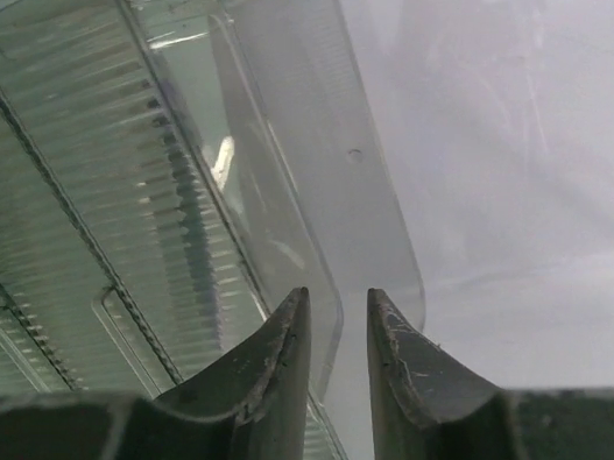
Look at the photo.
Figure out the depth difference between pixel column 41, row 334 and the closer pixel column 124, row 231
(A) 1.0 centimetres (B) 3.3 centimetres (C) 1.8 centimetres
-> (B) 3.3 centimetres
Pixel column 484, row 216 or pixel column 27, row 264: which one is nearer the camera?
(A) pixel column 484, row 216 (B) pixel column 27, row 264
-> (B) pixel column 27, row 264
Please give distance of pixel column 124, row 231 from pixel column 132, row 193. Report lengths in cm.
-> 1.4 centimetres
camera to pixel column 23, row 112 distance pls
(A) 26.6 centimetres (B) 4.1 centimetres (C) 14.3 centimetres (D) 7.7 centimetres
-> (C) 14.3 centimetres
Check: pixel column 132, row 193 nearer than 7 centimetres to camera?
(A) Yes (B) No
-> (B) No
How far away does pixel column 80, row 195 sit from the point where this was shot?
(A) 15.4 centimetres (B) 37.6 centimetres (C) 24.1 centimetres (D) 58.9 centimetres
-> (A) 15.4 centimetres
